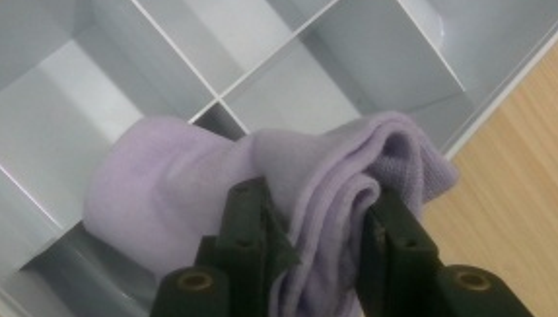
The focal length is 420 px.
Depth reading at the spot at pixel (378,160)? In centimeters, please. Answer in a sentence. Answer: Looking through the camera, the spot at pixel (378,160) is about 10 centimetres away.
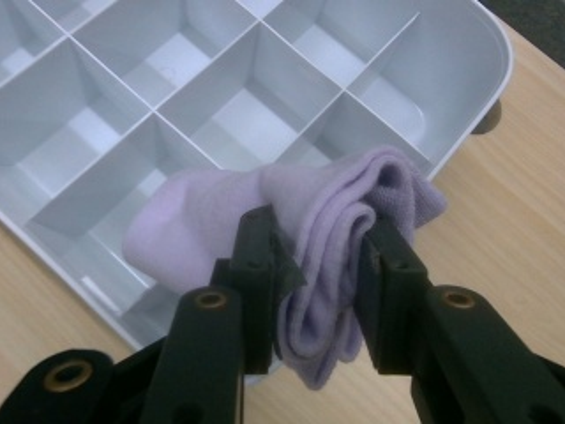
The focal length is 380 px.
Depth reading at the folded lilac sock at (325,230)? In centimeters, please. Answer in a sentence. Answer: Looking through the camera, the folded lilac sock at (325,230) is about 9 centimetres away.
